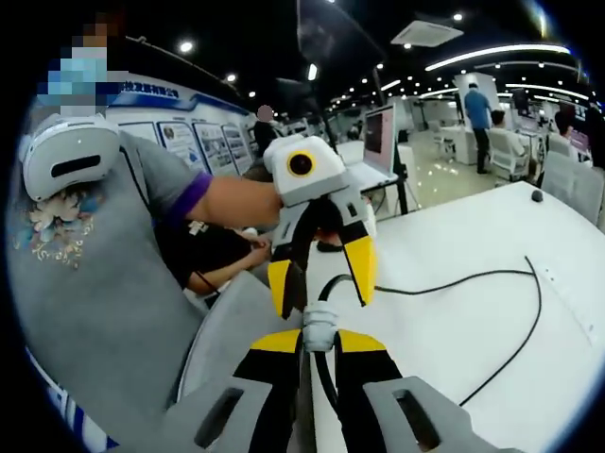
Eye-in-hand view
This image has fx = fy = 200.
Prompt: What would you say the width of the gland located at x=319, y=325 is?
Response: 20 mm

